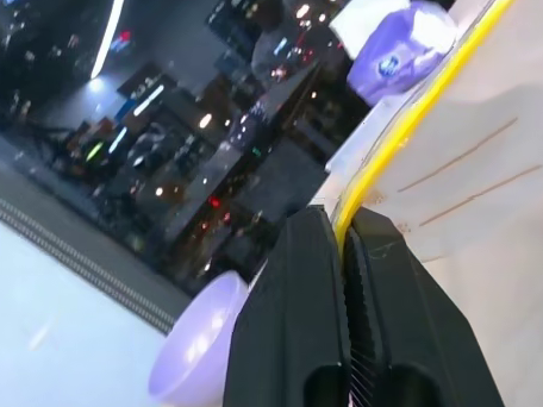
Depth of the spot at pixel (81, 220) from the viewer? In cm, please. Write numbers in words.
seventy-seven centimetres

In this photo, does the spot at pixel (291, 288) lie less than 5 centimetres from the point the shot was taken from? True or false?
false

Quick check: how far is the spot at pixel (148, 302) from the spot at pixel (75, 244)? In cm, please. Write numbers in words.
fourteen centimetres

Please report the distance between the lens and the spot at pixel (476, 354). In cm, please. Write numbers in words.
six centimetres

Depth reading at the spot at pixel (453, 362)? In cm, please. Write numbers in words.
six centimetres

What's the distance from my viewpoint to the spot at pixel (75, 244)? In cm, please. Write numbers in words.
seventy-four centimetres

